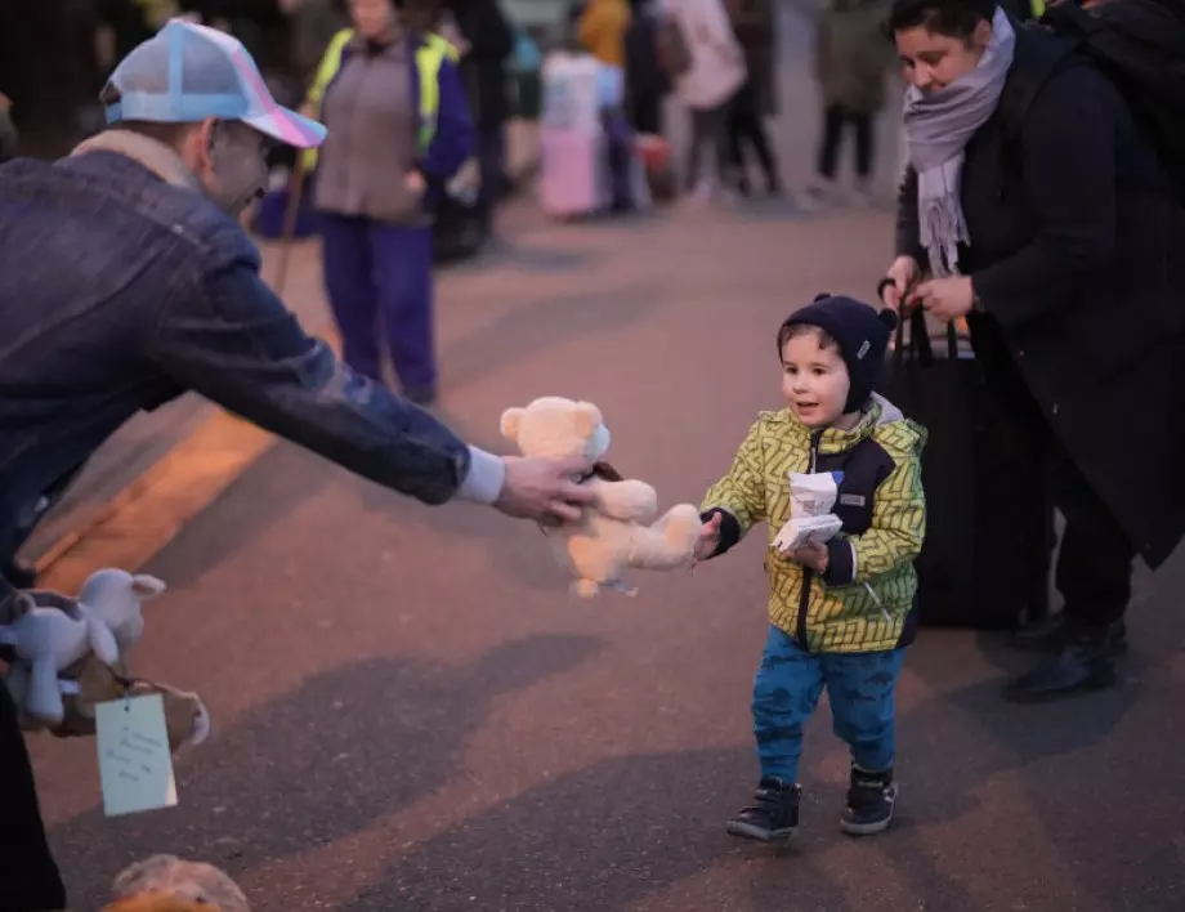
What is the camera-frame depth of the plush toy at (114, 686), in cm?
302.0
